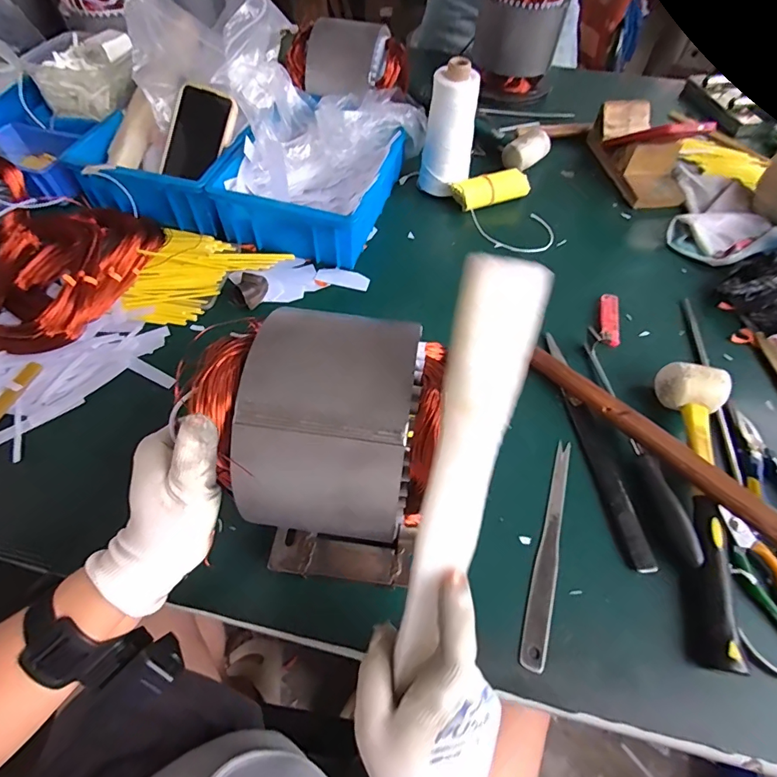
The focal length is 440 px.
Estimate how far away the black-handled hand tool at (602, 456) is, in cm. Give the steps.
Edges: (546, 333), (645, 573)
Actual size across the view ~ 26.7 cm
Size in pixels = sqrt((645 - 546)**2 + (573 - 333)**2) = 260 px
Distance from the camera = focal length * actual size / size in pixels = 440 * 26.7 / 260 = 45.2 cm
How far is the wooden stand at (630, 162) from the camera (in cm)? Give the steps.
Edges: (605, 102), (678, 206)
Actual size across the view ~ 20.6 cm
Size in pixels = sqrt((678 - 605)**2 + (206 - 102)**2) = 127 px
Distance from the camera = focal length * actual size / size in pixels = 440 * 20.6 / 127 = 71.4 cm
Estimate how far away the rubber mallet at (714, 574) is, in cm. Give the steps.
Edges: (690, 362), (708, 667)
Actual size across the view ~ 27.9 cm
Size in pixels = sqrt((708 - 690)**2 + (667 - 362)**2) = 306 px
Distance from the camera = focal length * actual size / size in pixels = 440 * 27.9 / 306 = 40.1 cm
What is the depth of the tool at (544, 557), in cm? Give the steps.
Edges: (562, 443), (531, 671)
Actual size across the view ~ 20.8 cm
Size in pixels = sqrt((562 - 531)**2 + (671 - 443)**2) = 230 px
Distance from the camera = focal length * actual size / size in pixels = 440 * 20.8 / 230 = 39.8 cm
